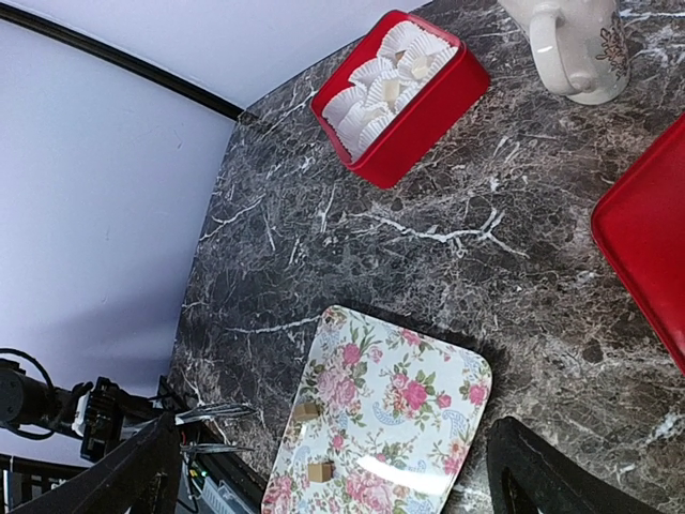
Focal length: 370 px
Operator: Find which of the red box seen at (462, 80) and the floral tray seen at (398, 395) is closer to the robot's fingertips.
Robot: the floral tray
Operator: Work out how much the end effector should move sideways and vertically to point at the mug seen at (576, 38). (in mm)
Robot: 162 mm right / 143 mm up
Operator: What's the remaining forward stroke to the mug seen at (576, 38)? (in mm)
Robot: approx. 163 mm
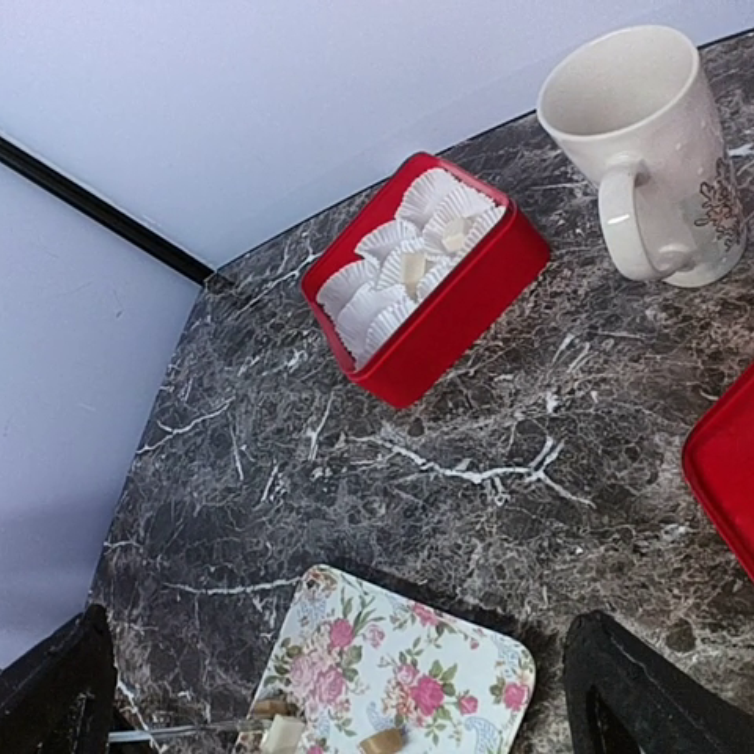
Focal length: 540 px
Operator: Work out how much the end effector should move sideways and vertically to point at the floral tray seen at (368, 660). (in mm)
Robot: 20 mm right / 232 mm down
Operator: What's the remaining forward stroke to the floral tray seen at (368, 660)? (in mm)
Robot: approx. 157 mm
